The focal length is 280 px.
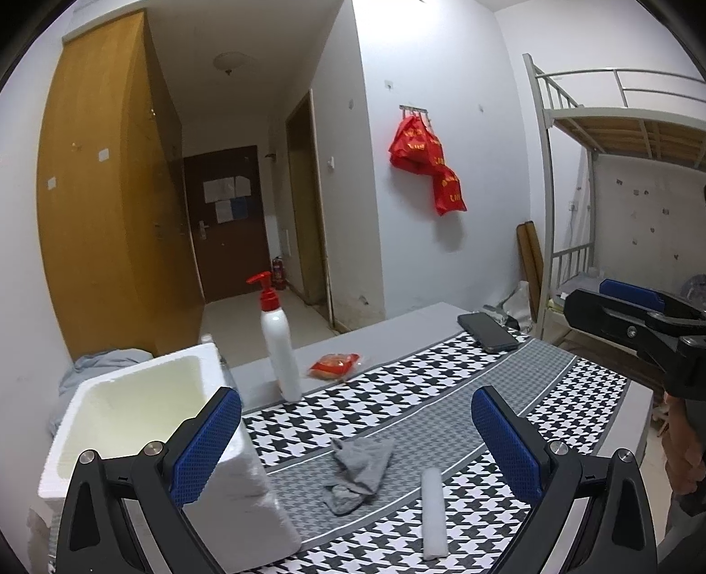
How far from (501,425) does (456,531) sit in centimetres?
21.1

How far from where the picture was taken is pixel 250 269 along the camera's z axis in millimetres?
3732

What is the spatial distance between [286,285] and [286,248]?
60.0cm

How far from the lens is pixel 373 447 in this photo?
0.280 m

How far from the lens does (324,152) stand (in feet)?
6.099

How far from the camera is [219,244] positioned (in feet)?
11.371

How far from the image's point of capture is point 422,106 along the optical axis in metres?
1.390

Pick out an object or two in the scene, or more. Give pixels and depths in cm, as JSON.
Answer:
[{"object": "grey sock", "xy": [357, 467], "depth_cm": 24.1}, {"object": "table", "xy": [398, 330], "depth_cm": 61.0}, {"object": "red packet", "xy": [334, 365], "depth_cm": 45.7}, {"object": "white pump bottle", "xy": [280, 349], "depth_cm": 37.5}, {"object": "white foam box", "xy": [141, 422], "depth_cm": 21.3}, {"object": "dark phone", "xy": [487, 332], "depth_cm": 52.6}]

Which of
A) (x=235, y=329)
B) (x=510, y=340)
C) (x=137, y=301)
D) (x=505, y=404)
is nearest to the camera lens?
(x=505, y=404)

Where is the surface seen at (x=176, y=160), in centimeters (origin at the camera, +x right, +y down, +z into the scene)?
(-202.9, -150.2, 251.1)

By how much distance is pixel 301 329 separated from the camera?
2.489 metres

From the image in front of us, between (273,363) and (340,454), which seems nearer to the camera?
(340,454)

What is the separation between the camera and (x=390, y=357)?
50.2cm

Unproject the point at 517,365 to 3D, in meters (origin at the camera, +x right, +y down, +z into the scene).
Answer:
(0.292, 0.134, 0.418)

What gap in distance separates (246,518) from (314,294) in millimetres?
2946

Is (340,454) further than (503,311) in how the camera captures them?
No

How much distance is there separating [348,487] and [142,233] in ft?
5.448

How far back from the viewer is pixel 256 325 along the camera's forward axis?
8.660 ft
